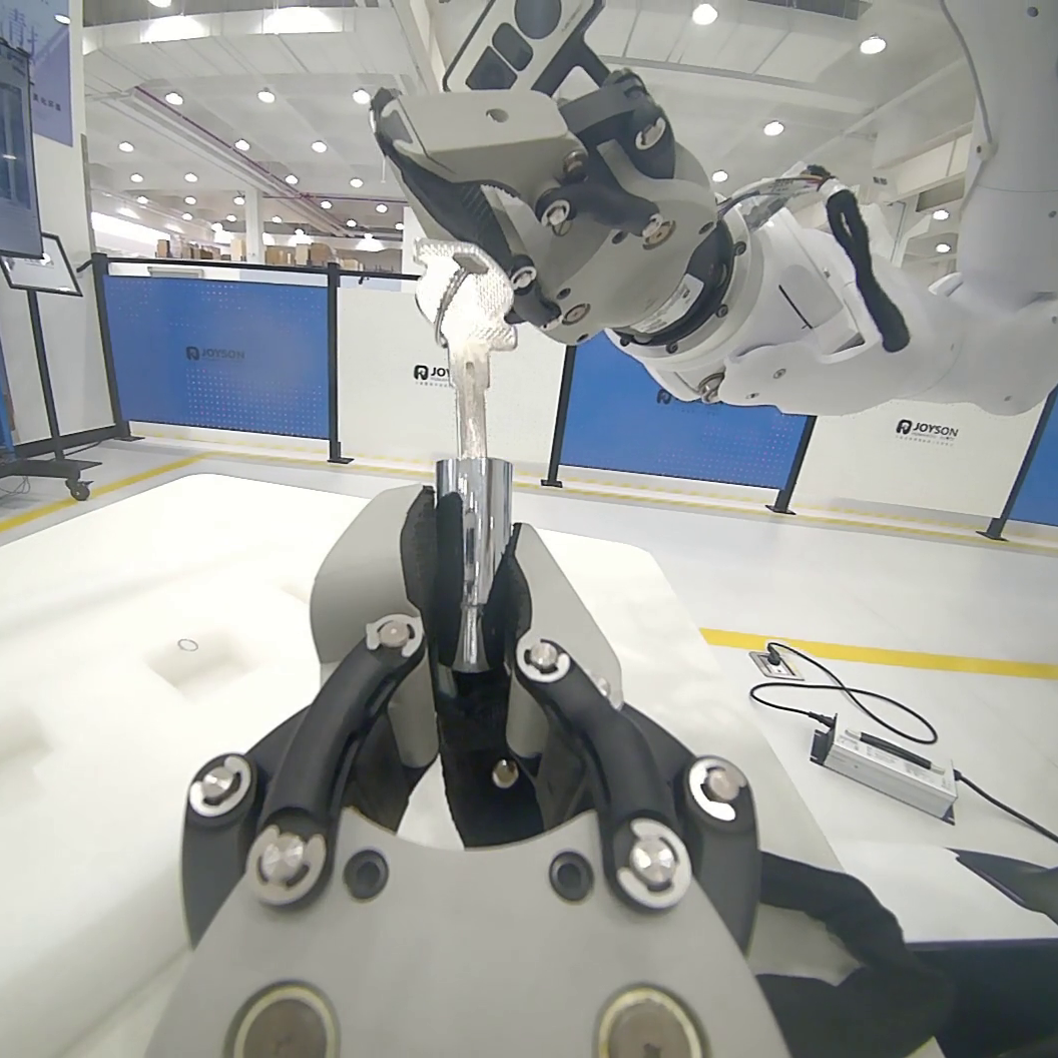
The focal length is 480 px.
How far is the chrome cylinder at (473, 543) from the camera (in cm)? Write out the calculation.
Physical size ≈ 5.3 cm
Edges: (473, 458), (473, 671)
Size in the image = 671 - 458 = 213 px
Depth = focal length * physical size / size in the image = 480 * 5.3 / 213 = 11.9 cm
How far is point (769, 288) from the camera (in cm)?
21.9
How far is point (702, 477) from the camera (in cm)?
295.5
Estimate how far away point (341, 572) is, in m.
0.10
